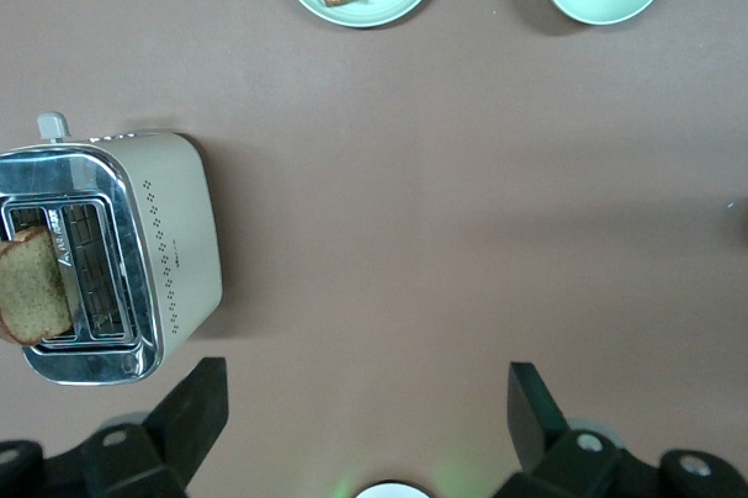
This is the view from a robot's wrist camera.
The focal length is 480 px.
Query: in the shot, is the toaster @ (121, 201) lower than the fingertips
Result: no
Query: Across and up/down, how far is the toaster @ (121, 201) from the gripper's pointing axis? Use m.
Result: 0.250 to the left, then 0.043 up
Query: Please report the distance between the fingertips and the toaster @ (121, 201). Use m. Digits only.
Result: 0.382
